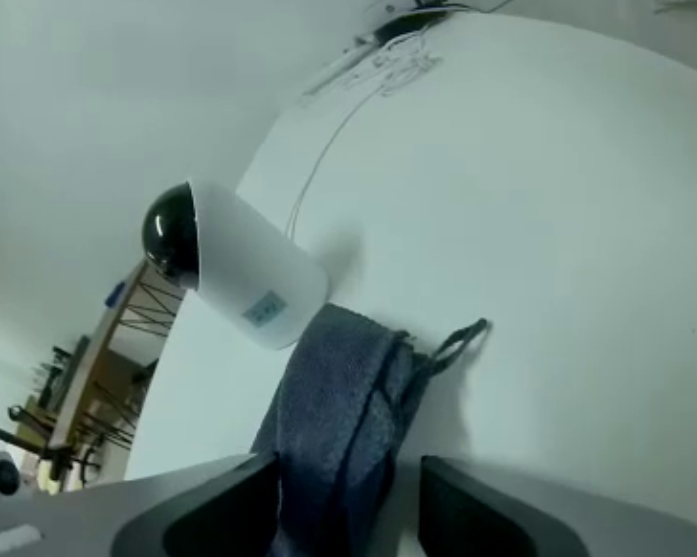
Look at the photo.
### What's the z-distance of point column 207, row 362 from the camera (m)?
About 0.229 meters.

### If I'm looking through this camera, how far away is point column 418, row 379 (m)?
About 0.102 meters.

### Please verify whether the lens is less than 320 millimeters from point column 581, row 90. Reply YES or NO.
YES.

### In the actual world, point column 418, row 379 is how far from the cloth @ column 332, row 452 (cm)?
About 4.2 centimeters.

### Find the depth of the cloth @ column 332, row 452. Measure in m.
About 0.078 meters.

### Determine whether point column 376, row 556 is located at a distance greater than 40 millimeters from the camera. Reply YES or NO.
YES.

